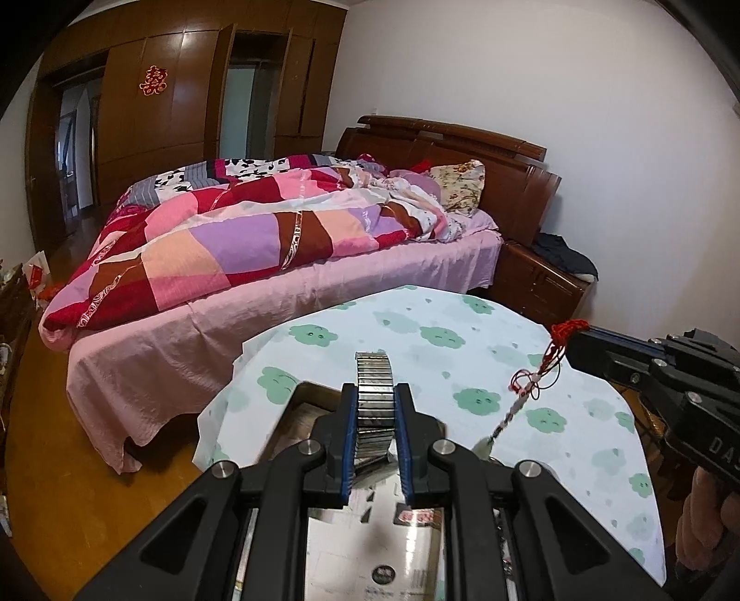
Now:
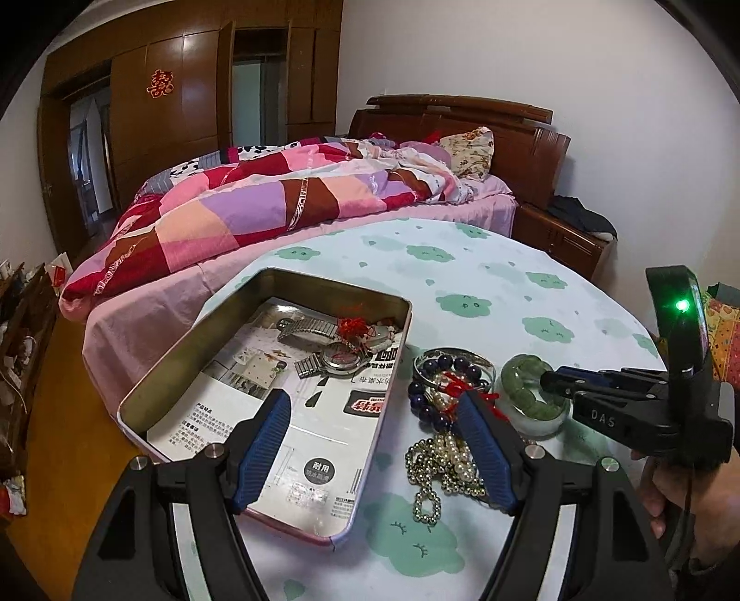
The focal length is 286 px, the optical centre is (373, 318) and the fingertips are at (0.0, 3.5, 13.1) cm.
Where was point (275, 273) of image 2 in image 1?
[310, 386]
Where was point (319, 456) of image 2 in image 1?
[381, 564]
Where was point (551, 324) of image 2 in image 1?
[549, 413]
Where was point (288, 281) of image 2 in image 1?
[317, 389]
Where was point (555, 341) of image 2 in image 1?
[551, 432]
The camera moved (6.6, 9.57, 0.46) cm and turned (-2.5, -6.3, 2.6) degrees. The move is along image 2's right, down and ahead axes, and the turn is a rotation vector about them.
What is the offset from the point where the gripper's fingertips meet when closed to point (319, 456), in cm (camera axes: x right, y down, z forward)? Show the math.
In image 1: (381, 564)
Lens distortion: too large to triangulate
Depth ~ 16.1 cm
Right of the camera ~ -3.4 cm
Down from the camera ~ 8.6 cm
Offset = (right, down, depth) - fingertips = (-3.4, 8.6, 16.1) - (0.0, 3.5, 13.1) = (-3.4, 5.1, 3.0) cm
Is that point where the fingertips would close? no
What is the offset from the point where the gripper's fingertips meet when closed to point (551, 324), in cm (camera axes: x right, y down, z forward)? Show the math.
In image 1: (549, 413)
Lens distortion: too large to triangulate
Depth ~ 28.6 cm
Right of the camera ~ 20.8 cm
Down from the camera ~ 0.6 cm
Offset = (right, down, depth) - fingertips = (20.8, 0.6, 28.6) - (0.0, 3.5, 13.1) = (20.8, -2.9, 15.5) cm
Is that point where the fingertips would close? no
